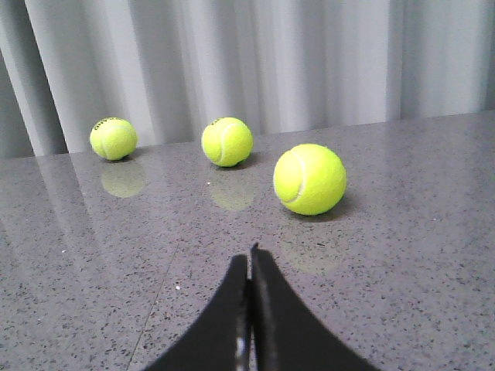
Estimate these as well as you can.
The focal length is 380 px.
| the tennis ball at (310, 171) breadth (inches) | 2.6 |
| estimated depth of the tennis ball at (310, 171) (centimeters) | 32.7 |
